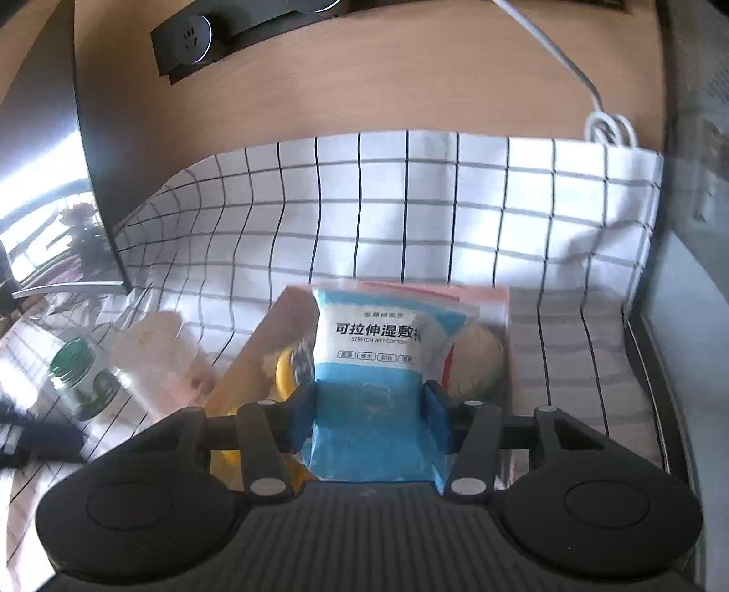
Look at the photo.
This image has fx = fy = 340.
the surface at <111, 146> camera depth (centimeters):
37.4
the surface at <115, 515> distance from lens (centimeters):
3.7
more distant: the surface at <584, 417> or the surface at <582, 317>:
surface at <582, 317>
